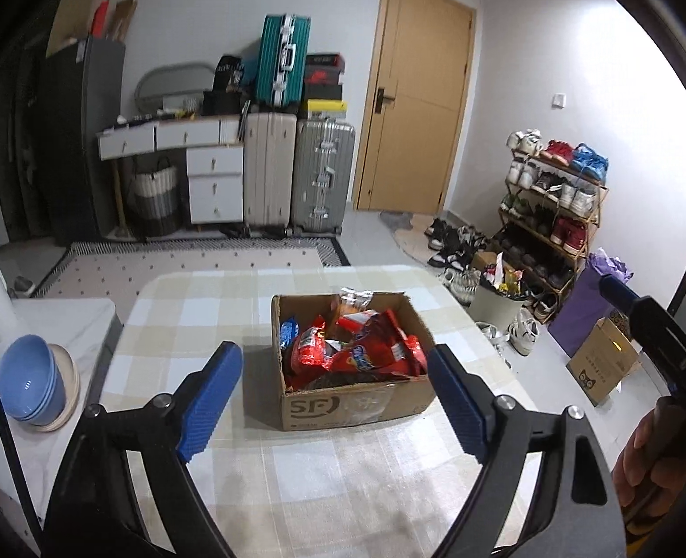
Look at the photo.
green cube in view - false
